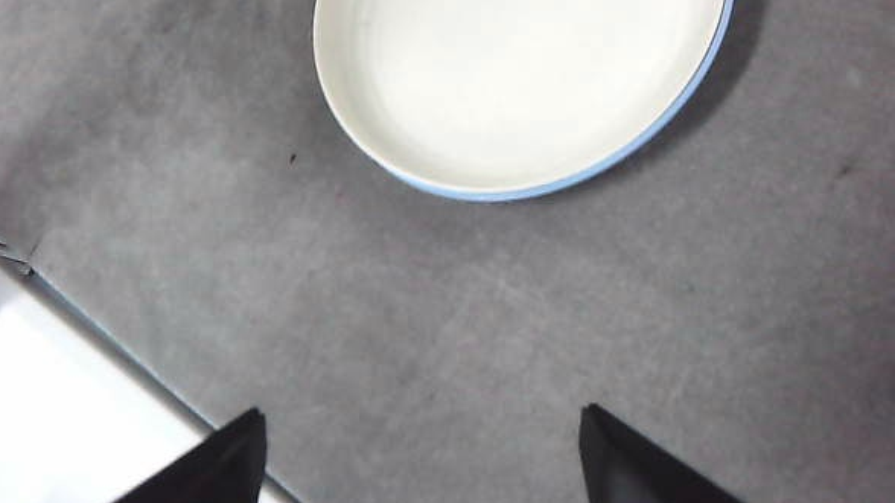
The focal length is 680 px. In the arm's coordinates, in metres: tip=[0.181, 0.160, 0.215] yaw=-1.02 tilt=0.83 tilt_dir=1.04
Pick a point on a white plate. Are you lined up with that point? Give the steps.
White plate: at (507, 44)
Spot straight below the gripper: (630, 479)
Gap right in the image ≈ -0.039 m
Gap up in the image ≈ 0.214 m
Image right, in the arm's axes = (cos(yaw), sin(yaw)) = (cos(-1.02), sin(-1.02)) = (0.523, -0.852)
Image up, in the arm's axes = (-sin(yaw), cos(yaw)) = (0.852, 0.523)
Move = gap right × image right + gap up × image up = -0.039 × (0.523, -0.852) + 0.214 × (0.852, 0.523) = (0.162, 0.145) m
Target = tip + move = (0.181, 0.160) + (0.162, 0.145) = (0.343, 0.305) m
Distance to move = √(0.162² + 0.145²) = 0.217 m
Lined up (within 0.02 m)? 0.217 ≥ 0.02, so no
